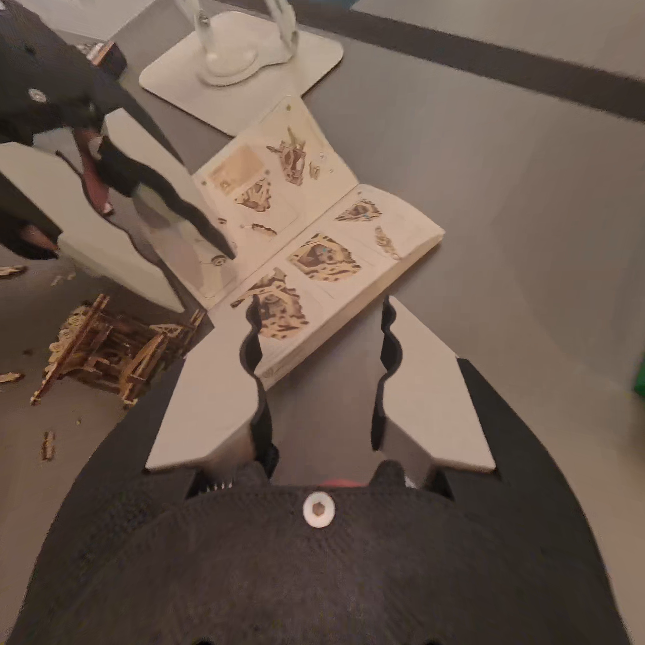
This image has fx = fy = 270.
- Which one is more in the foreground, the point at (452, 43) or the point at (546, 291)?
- The point at (546, 291).
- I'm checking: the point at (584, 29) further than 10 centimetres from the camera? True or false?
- True.
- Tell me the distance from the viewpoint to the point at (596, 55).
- 24.1 centimetres.
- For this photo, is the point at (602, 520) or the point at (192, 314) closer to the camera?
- The point at (602, 520).
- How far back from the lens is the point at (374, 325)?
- 18.6 centimetres.
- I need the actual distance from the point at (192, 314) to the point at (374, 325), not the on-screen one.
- 14.1 centimetres.
